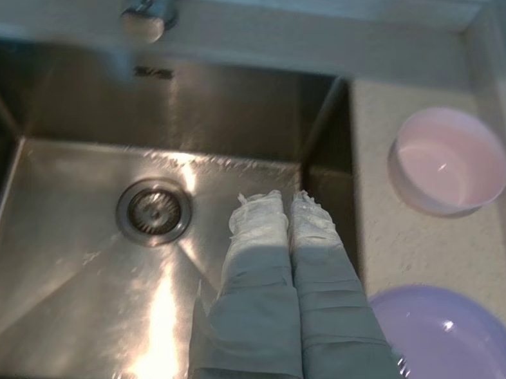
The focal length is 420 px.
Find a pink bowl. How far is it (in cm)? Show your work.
Position in the image: (449, 169)
Endpoints: (395, 142), (504, 186)
Span in pixels = sqrt((504 - 395)^2 + (186 - 142)^2) = 118 px
Real span ≈ 12.0 cm
Distance = focal length * real span / span in pixels = 420 * 12.0 / 118 = 42.7 cm
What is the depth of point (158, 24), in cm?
45.3
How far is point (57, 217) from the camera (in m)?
0.603
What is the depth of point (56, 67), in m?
0.505
